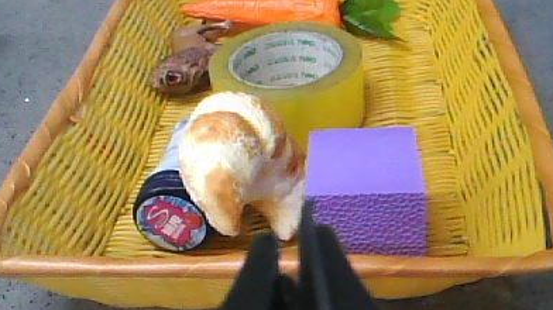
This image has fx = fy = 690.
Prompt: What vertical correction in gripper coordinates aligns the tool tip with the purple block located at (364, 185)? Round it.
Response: The up/down offset of the purple block located at (364, 185) from the tool axis, in the tool frame, is 9 cm down.

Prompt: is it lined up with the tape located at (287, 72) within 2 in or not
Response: No.

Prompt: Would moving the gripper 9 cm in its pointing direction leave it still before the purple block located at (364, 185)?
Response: Yes.

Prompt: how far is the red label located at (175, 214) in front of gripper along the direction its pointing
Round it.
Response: Around 24 cm to go.

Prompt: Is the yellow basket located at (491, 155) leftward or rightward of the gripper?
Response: Should be right.

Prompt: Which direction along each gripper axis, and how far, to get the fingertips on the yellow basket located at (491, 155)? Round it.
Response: Move the gripper 12 cm to the right, 11 cm down and 28 cm forward.

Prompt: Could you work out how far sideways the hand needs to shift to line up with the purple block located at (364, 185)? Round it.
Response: Approximately 4 cm to the right.

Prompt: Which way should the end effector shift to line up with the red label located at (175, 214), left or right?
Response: From what I can see, left.

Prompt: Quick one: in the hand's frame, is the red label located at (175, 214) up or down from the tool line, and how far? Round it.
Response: The up/down offset of the red label located at (175, 214) from the tool axis, in the end effector's frame, is 13 cm down.

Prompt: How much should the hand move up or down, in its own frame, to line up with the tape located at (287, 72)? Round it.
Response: The up/down offset of the tape located at (287, 72) from the tool axis, in the end effector's frame, is 10 cm down.

